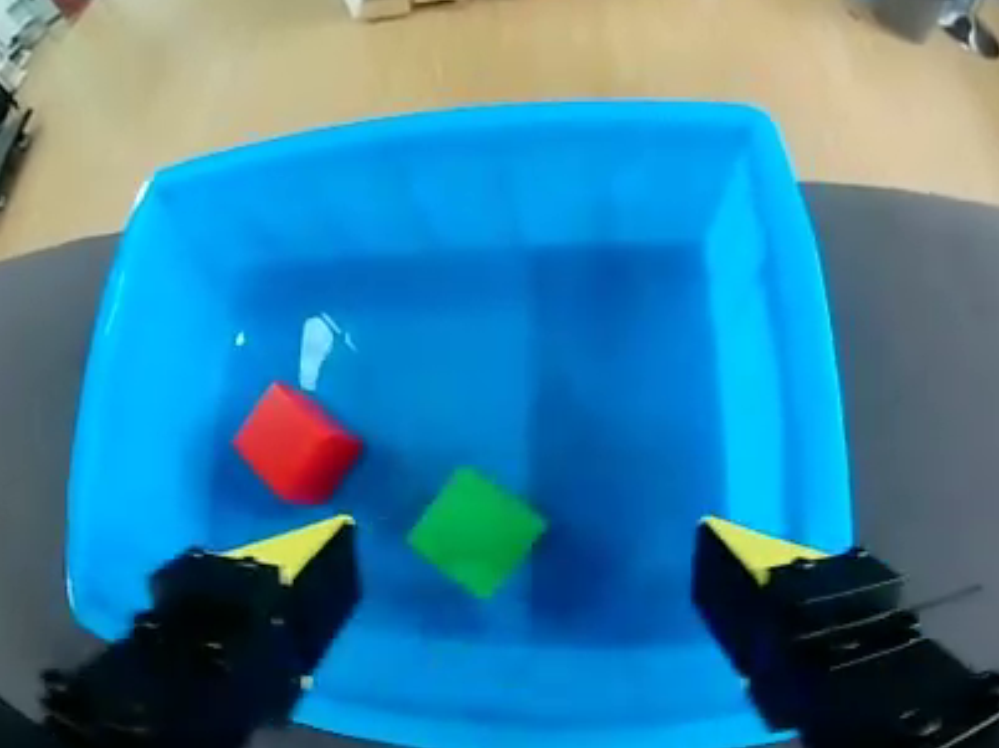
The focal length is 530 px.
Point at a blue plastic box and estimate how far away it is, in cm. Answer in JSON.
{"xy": [562, 299], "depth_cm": 19.8}
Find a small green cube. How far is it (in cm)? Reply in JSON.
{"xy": [475, 533], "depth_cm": 15.0}
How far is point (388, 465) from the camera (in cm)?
18.3
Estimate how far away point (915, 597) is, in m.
0.148
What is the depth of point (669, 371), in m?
0.185
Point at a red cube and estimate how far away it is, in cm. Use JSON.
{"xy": [291, 446], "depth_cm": 15.8}
